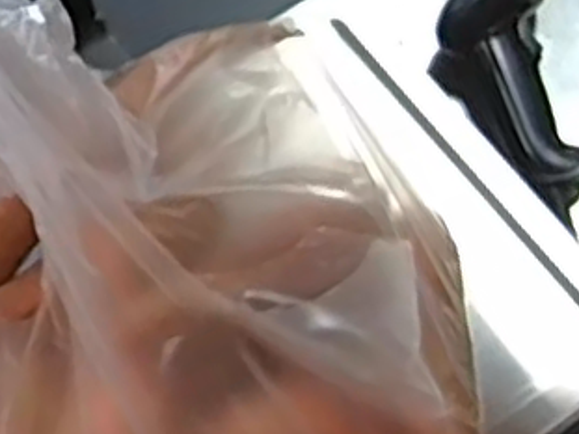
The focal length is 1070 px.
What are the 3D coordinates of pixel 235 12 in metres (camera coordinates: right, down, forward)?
(-0.036, -0.137, 0.729)

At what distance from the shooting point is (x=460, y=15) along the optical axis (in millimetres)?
717

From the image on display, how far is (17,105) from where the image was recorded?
25.6 cm

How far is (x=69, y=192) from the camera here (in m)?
0.262

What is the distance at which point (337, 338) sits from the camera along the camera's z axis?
0.337m

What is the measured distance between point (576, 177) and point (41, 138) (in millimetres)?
492

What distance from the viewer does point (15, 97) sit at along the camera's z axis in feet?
0.838

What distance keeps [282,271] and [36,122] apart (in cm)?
10.7

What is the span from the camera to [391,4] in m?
0.805

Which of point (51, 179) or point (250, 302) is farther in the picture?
point (250, 302)

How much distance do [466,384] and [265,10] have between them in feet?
1.289

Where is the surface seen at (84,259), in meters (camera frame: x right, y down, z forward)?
(-0.050, 0.011, 0.265)

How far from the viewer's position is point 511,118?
2.338ft

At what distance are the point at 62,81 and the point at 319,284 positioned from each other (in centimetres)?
11.7

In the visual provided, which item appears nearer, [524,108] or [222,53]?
[222,53]

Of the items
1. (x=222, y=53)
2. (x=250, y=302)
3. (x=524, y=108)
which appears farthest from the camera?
(x=524, y=108)

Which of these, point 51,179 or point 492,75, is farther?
point 492,75

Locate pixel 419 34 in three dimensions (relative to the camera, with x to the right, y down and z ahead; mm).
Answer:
(96, -133, 790)

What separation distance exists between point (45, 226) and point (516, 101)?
0.506 metres

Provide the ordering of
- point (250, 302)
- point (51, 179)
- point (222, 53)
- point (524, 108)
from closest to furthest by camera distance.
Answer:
point (51, 179), point (250, 302), point (222, 53), point (524, 108)

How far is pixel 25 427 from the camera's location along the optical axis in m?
0.345

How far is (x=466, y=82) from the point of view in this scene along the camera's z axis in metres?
0.727

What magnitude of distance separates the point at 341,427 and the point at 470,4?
43.7 cm
